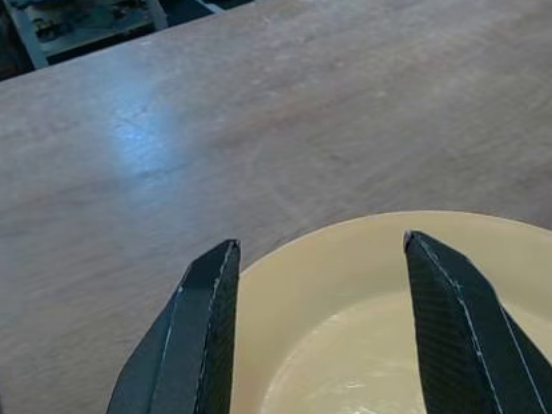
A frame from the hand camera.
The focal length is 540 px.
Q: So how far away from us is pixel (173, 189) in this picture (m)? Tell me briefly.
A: Somewhere near 0.324 meters.
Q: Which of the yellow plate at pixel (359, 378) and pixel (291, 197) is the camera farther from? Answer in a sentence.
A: The farther one is pixel (291, 197).
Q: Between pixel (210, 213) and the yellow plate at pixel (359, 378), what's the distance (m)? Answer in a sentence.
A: I'd say 0.133 meters.
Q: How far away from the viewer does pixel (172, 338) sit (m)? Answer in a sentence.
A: It's about 0.077 meters away.
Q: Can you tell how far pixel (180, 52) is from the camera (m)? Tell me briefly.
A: Somewhere near 0.482 meters.
